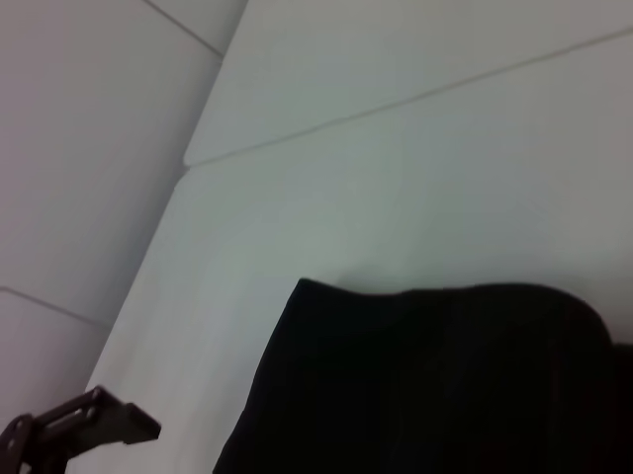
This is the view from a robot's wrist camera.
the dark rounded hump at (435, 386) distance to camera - 253 mm
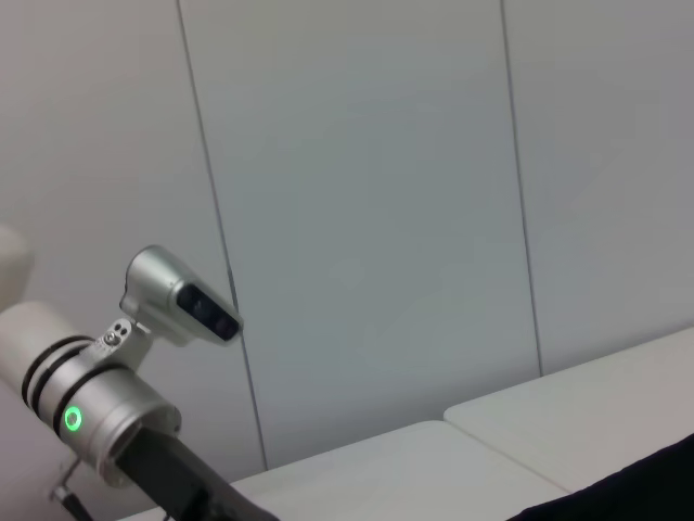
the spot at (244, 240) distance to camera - 766 mm
